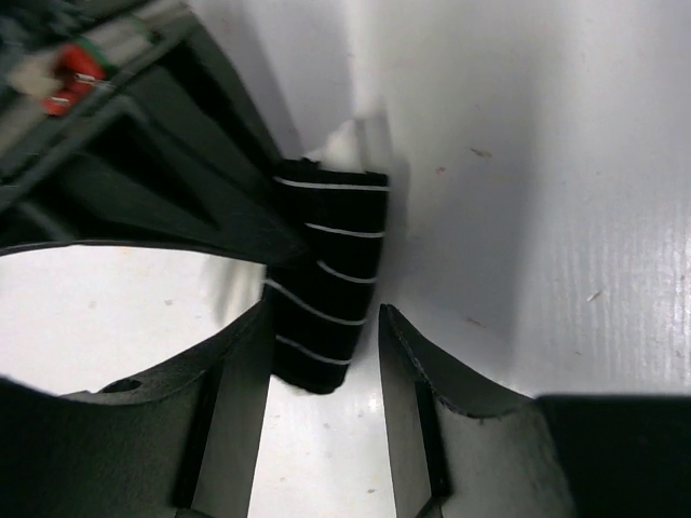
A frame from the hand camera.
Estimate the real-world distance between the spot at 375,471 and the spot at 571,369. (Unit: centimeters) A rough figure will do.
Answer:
about 9 centimetres
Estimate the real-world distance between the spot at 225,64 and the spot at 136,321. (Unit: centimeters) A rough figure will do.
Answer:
about 17 centimetres
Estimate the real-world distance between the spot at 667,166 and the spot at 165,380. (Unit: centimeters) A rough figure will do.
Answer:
about 14 centimetres
